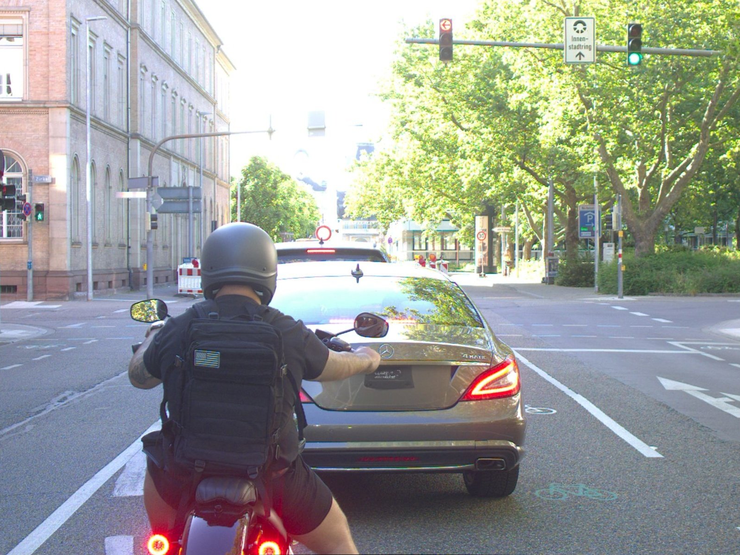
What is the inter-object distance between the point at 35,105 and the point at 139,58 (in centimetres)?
1196

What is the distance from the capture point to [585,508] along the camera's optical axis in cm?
938

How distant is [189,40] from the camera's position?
73.0 meters

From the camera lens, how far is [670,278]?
178 feet

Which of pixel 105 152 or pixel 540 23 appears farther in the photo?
pixel 540 23

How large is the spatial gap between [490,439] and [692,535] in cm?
122

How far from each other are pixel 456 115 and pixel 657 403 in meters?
60.8

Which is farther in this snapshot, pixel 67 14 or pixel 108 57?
pixel 108 57

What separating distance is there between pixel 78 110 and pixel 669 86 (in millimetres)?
18518

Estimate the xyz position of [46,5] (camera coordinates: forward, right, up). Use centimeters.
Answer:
(4832, -985, 825)

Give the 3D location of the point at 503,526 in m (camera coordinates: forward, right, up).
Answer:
(8.86, 0.75, -1.38)

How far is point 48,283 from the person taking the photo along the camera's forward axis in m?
48.3

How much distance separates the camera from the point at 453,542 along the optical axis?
839 cm

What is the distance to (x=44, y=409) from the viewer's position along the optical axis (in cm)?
1587

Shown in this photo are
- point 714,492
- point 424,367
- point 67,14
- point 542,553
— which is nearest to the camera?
point 542,553

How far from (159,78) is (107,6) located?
407 inches

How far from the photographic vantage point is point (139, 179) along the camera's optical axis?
59962mm

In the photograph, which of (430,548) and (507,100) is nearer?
(430,548)

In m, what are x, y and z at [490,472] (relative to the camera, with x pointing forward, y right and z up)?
(8.78, 0.67, -1.07)

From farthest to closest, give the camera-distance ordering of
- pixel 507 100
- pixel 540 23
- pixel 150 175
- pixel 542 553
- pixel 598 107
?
pixel 507 100
pixel 150 175
pixel 598 107
pixel 540 23
pixel 542 553

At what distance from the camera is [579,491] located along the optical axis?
10083 mm

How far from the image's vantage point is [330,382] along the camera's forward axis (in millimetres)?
5237

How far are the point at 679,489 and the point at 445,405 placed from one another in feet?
7.77
